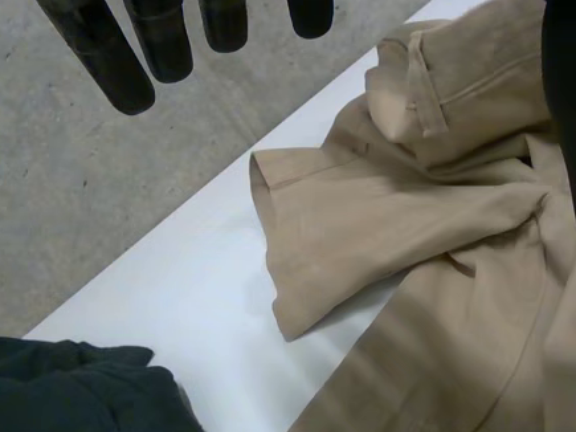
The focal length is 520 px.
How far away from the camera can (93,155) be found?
0.672 m

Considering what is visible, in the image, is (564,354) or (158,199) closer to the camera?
(564,354)

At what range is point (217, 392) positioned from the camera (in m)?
0.341

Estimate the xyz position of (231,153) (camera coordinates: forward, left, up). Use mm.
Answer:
(740, 79, 88)

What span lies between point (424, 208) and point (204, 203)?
0.401 m

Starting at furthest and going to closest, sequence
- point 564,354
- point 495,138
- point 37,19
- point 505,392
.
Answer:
1. point 37,19
2. point 495,138
3. point 505,392
4. point 564,354

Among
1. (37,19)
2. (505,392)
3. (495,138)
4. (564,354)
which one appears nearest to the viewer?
(564,354)

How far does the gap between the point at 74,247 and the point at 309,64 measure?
0.405 metres

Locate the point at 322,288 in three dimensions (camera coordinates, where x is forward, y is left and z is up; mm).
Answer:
(330, -22, -46)

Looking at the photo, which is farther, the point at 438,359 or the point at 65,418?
the point at 65,418

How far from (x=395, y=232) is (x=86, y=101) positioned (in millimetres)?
487

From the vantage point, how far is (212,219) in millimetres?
601

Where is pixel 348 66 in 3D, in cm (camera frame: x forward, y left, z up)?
(77.8, -9.2, 22.2)

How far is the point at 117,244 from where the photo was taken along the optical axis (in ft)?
2.318

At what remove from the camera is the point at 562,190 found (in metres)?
0.255

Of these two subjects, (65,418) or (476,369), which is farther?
(65,418)

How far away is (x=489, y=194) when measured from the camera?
0.274m

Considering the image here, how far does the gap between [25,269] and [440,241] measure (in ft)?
1.862

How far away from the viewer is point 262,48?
0.724m

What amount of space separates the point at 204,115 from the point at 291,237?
0.381 metres

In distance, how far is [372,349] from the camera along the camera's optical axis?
0.846 ft

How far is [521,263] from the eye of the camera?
10.30 inches
